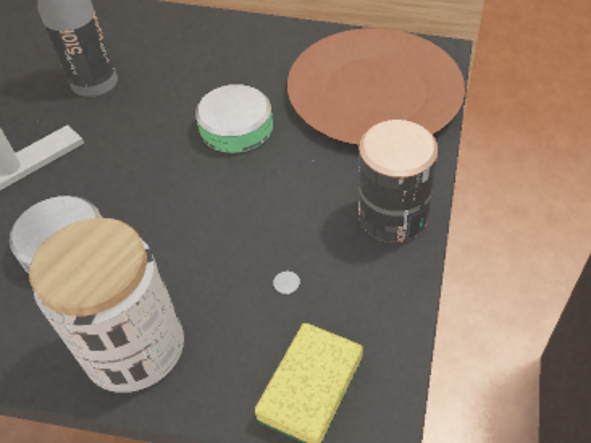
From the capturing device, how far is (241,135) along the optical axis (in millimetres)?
751

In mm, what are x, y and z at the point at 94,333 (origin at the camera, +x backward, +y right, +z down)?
(-519, -147, 83)

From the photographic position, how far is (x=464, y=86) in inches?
31.53

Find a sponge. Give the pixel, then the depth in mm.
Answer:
(309, 385), 568 mm

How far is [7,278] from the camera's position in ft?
2.269

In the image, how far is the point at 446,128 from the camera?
0.781m

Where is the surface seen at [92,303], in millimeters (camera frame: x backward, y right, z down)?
(-497, -142, 58)

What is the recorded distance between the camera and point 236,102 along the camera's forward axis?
777 mm

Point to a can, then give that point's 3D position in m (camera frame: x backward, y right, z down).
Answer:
(234, 118), at (-0.761, -0.067, -0.115)

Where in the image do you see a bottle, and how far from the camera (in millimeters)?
(73, 29), 776 millimeters

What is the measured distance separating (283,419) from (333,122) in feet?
1.199

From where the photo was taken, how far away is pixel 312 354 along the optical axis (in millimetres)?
585

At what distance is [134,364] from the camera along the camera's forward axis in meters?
0.568

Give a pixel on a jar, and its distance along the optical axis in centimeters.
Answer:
[107,303], 50.1 centimeters

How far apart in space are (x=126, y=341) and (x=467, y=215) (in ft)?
4.571

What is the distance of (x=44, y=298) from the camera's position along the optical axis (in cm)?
50.2
